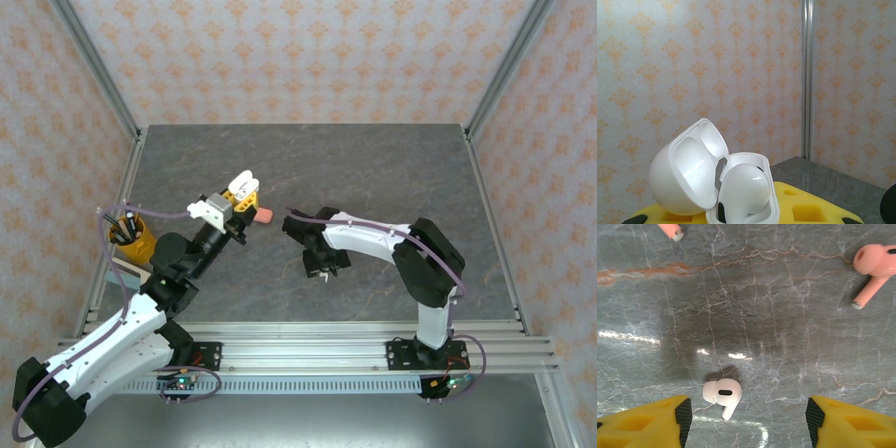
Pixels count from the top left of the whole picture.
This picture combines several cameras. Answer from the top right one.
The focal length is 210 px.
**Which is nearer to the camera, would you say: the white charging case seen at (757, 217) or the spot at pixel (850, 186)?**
the white charging case seen at (757, 217)

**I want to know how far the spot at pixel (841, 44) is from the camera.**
780 mm

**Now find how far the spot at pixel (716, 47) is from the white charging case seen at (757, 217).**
643 mm

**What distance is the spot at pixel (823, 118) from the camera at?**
887 mm

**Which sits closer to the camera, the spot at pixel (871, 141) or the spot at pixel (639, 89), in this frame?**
the spot at pixel (639, 89)

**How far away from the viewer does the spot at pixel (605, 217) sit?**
522 mm

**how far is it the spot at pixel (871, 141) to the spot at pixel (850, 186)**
183 mm

